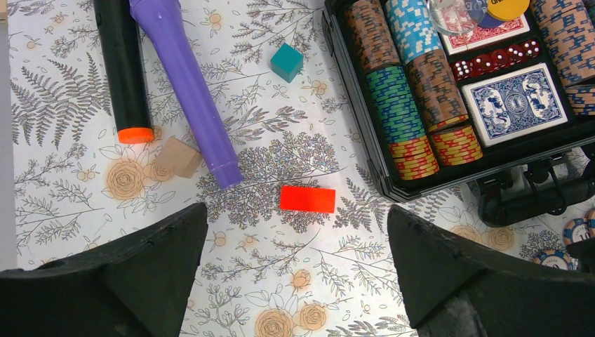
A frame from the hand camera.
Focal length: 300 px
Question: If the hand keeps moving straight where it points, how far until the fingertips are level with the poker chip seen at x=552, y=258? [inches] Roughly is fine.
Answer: About 2 inches.

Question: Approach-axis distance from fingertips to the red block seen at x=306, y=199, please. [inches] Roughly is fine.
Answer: About 4 inches.

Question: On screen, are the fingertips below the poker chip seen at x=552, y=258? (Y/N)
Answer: N.

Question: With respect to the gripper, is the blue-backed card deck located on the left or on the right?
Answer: Right.

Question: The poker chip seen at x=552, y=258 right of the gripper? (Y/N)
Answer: Y.

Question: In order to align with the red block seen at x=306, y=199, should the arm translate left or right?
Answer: Right.

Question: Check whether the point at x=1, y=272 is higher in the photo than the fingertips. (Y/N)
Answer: N.

